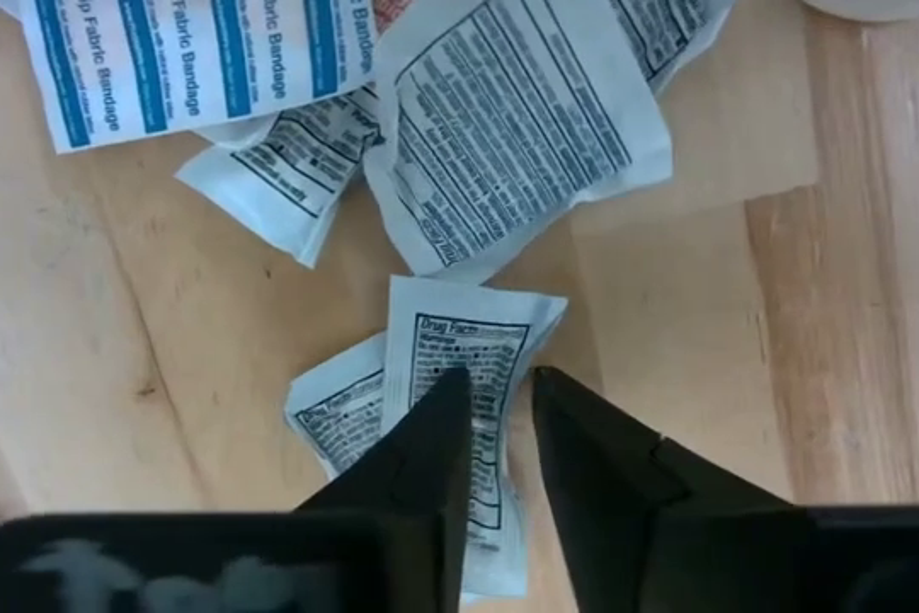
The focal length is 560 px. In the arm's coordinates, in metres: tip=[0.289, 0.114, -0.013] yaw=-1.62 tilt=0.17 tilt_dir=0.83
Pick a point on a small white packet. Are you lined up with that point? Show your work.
Small white packet: at (489, 355)
Where the gripper would land: (518, 398)
Error right in the image ~ -0.005 m
Error up in the image ~ 0.010 m
Image right, in the arm's axes = (cos(yaw), sin(yaw)) = (cos(-1.62), sin(-1.62)) = (-0.049, -0.999)
Image up, in the arm's axes = (-sin(yaw), cos(yaw)) = (0.999, -0.049)
Move = error right * image right + error up * image up = -0.005 * (-0.049, -0.999) + 0.010 * (0.999, -0.049) = (0.010, 0.005) m
Target = tip + move = (0.289, 0.114) + (0.010, 0.005) = (0.299, 0.119) m
Length of the move = sqrt(0.010**2 + 0.005**2) = 0.011 m
Lined up (within 0.02 m)? 0.011 < 0.02, so yes
